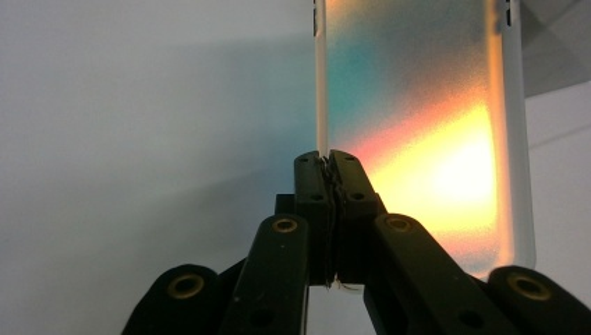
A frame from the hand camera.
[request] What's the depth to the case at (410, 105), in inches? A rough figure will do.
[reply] 4 inches
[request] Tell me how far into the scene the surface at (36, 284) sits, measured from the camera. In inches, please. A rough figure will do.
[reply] 5 inches
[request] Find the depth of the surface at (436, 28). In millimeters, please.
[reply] 98 millimeters
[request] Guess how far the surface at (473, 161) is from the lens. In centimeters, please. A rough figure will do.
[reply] 10 centimeters
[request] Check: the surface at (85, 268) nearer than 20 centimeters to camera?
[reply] yes
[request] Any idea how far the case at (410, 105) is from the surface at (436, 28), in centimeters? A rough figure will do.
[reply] 3 centimeters
